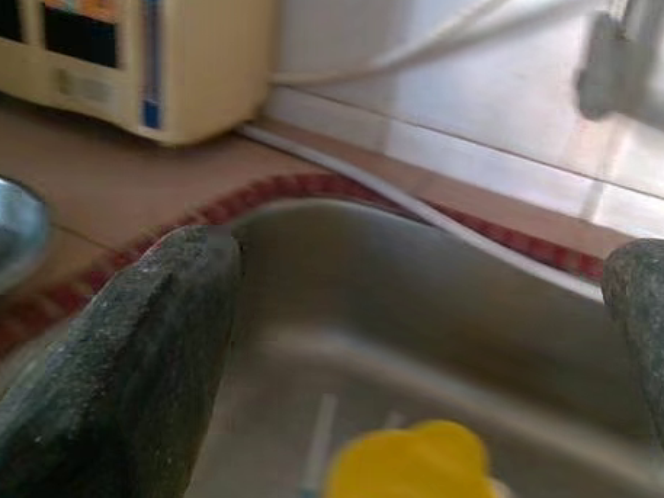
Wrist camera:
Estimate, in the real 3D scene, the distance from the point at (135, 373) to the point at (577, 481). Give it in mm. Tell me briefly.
It's about 442 mm.
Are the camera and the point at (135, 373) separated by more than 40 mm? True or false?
True
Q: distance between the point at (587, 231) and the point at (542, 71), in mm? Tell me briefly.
About 132 mm.
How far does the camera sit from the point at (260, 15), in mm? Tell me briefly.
The depth is 467 mm.
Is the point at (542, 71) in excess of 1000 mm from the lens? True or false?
False
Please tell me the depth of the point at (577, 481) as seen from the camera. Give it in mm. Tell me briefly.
Looks like 425 mm.
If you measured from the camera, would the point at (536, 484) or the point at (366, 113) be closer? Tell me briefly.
The point at (536, 484) is the nearer one.
